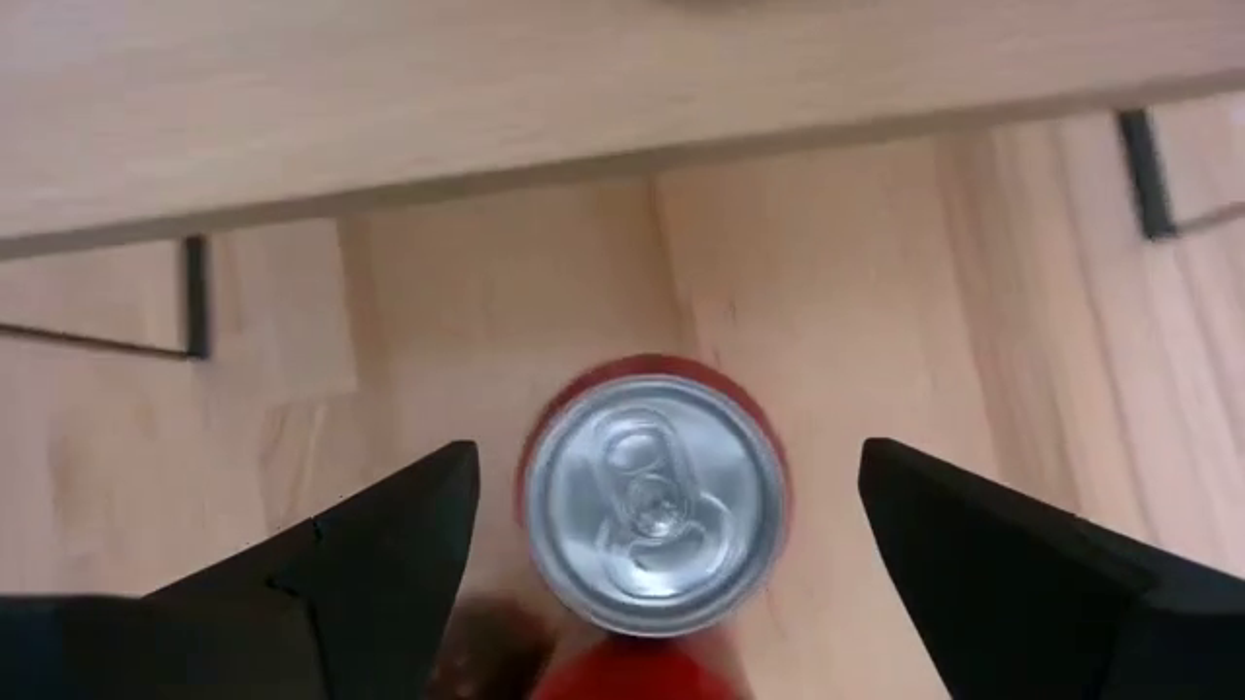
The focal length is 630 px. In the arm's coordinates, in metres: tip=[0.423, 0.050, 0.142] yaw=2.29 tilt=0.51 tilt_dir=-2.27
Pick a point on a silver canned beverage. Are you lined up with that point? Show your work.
Silver canned beverage: at (689, 479)
Spot straight below the gripper: (675, 456)
Gap right in the picture ≈ 0.003 m
Gap up in the picture ≈ -0.005 m
Picture right, in the arm's axes = (cos(yaw), sin(yaw)) = (cos(2.29), sin(2.29)) = (-0.659, 0.752)
Picture up, in the arm's axes = (-sin(yaw), cos(yaw)) = (-0.752, -0.659)
Move = gap right * picture right + gap up * picture up = 0.003 * (-0.659, 0.752) + (-0.005) * (-0.752, -0.659) = (0.002, 0.006) m
New position = tip + move = (0.423, 0.050) + (0.002, 0.006) = (0.425, 0.056) m
Distance to move = sqrt(0.002^2 + 0.006^2) = 0.006 m
Lined up (within 0.02 m)? 0.006 < 0.02, so yes
